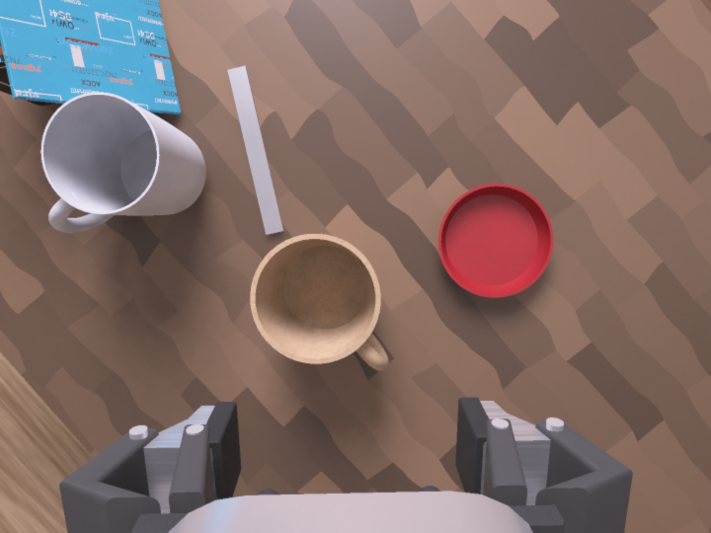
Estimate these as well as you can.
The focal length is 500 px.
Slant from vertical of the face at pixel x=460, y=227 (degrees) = 90
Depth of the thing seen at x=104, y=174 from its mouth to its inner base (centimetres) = 8.7
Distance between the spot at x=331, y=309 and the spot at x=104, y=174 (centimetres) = 19.3
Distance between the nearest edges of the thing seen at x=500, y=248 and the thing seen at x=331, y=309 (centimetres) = 5.2
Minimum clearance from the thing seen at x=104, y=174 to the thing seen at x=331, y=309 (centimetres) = 7.7
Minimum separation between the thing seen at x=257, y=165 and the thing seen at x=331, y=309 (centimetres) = 1.9
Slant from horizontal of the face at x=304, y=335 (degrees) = 83
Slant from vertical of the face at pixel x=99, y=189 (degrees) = 2
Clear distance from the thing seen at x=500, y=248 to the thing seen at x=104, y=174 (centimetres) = 18.1
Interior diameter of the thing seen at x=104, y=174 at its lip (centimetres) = 6.9
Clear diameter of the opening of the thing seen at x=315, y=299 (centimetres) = 7.6
